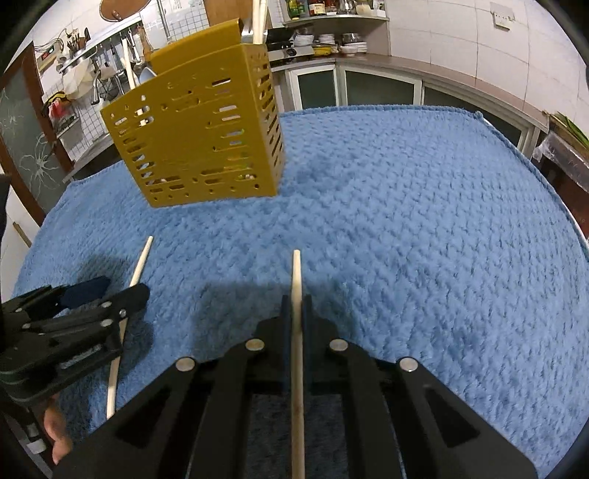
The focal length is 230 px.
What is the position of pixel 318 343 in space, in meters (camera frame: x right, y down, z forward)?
(0.009, 0.040, 0.084)

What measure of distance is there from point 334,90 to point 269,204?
1267 millimetres

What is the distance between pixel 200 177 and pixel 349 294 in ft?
0.515

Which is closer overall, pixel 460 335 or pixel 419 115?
pixel 460 335

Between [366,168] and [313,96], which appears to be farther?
[313,96]

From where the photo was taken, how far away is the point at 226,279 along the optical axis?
147mm

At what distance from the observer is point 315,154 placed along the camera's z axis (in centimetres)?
23.3

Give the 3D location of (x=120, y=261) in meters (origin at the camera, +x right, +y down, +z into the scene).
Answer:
(-0.170, 0.019, 0.173)

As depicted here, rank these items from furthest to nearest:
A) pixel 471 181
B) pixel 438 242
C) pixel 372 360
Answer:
1. pixel 471 181
2. pixel 438 242
3. pixel 372 360

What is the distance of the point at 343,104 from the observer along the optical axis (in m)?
1.147

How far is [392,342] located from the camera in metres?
0.106

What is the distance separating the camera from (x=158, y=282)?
6.01 inches

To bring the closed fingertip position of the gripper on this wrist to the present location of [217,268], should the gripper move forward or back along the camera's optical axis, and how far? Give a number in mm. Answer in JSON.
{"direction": "forward", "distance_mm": 24}

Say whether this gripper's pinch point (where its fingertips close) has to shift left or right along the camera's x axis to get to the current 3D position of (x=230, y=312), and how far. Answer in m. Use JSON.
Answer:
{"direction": "left", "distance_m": 0.041}

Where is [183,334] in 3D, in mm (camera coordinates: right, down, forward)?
(-71, 59, 124)

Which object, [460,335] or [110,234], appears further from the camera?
[110,234]

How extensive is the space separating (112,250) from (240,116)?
7.56 inches

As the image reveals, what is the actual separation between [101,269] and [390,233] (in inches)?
10.83

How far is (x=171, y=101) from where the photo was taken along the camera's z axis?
12.8cm

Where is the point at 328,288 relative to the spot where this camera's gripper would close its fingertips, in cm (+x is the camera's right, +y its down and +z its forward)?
(1.9, -0.9, 0.4)

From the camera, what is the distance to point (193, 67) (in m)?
0.109

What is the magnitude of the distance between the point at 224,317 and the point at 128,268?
0.118m

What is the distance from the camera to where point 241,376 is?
0.063 m

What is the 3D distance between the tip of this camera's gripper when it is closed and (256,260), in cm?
4.4

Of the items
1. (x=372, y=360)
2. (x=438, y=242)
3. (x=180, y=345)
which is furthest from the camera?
(x=438, y=242)

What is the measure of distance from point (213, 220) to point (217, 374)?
0.146 metres

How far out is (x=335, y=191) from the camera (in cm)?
18.8
